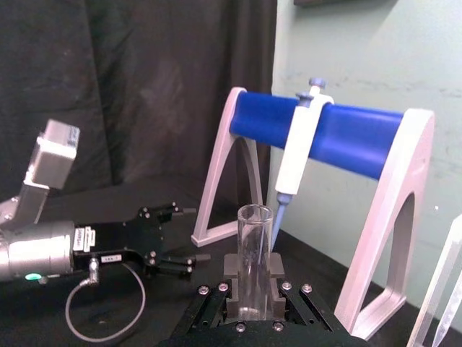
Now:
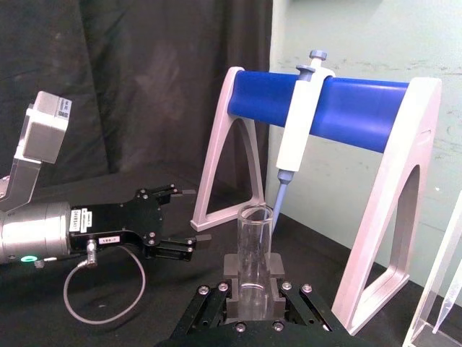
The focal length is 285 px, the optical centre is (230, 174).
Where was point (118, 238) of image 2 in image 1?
[119, 256]
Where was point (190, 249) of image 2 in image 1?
[189, 269]
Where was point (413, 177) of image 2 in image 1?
[409, 203]
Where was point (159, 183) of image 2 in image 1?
[161, 198]
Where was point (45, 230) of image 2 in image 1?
[50, 249]
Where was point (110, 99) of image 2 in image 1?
[116, 113]
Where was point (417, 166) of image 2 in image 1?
[412, 193]
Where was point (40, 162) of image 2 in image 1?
[48, 187]
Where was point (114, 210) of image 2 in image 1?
[117, 228]
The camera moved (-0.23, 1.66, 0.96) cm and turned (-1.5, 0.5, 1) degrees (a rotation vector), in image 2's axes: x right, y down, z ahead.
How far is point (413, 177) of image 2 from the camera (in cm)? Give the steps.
Match in image 1: (409, 203)
Lens distortion: small
Corrected for the turn = (409, 203) rotated by (1.5, -0.5, -1) degrees = (406, 192)
Disparity in y = 192 - 177 = 15 px
Pixels from centre = 192 - 174 = 18 px
Depth = (focal length * move down - pixels from centre * move ahead) / disparity = (285 * 1.66 - 18 * 0.96) / 15 = (473.1 - 17.28) / 15 = 455.82 / 15 = 30.4 cm
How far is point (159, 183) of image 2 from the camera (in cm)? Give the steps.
Match in image 1: (161, 198)
Lens distortion: small
Corrected for the turn = (161, 198) rotated by (1.5, -0.5, -1) degrees = (159, 192)
Disparity in y = 192 - 183 = 9 px, too small to triangulate
Depth by eye ~ 68.8 cm
